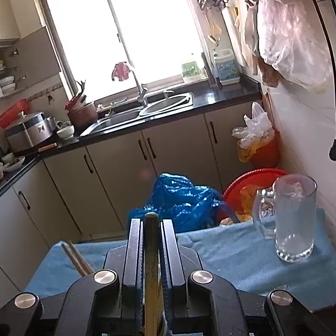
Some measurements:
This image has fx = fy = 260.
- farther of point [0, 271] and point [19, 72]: Point [19, 72].
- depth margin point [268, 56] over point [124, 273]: 0.4 metres.
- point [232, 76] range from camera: 1.6 metres.
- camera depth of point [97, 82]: 2.0 metres.
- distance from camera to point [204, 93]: 1.6 metres.
